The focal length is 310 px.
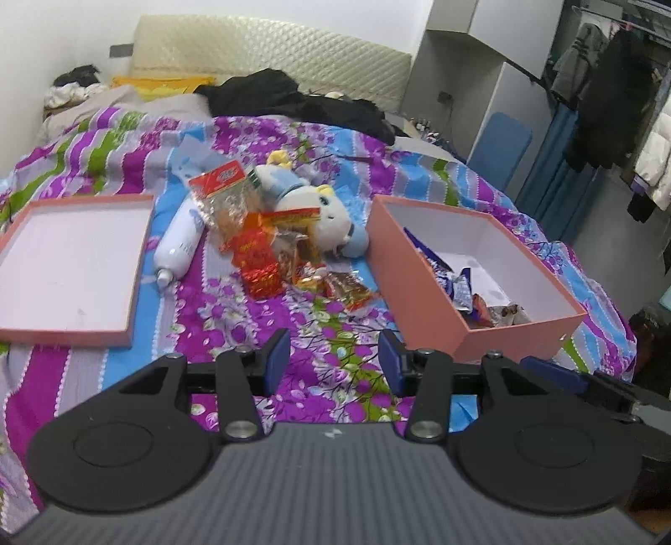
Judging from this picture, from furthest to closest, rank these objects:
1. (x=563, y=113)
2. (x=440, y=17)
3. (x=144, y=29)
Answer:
1. (x=563, y=113)
2. (x=440, y=17)
3. (x=144, y=29)

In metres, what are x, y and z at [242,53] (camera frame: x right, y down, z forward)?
(-0.561, -1.269, 1.534)

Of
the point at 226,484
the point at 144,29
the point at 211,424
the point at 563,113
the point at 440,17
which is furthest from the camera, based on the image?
the point at 563,113

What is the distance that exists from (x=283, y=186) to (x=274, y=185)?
0.055ft

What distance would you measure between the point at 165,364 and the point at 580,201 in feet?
8.480

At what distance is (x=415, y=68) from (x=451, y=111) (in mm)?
432

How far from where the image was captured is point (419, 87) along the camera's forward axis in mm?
1959

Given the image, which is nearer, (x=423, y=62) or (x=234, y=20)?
(x=234, y=20)

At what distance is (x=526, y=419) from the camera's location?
0.056 metres

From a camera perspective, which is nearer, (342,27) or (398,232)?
(398,232)

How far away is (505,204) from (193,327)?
3.480 feet

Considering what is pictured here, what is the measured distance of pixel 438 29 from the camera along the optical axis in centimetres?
156.4

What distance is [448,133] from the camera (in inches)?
82.88

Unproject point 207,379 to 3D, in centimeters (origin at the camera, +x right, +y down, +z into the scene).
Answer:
(-4.1, 3.7, 9.0)

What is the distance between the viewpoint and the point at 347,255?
568 mm

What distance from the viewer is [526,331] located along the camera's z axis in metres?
0.355

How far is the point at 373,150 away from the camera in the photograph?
85.1 cm

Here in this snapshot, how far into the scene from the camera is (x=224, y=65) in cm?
154.3

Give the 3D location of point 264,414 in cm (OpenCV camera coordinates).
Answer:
(-7.6, 16.3, 30.5)

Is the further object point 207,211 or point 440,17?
point 440,17

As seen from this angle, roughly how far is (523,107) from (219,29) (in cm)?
208.8

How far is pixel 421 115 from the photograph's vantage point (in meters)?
2.106

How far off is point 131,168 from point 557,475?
79.4 centimetres
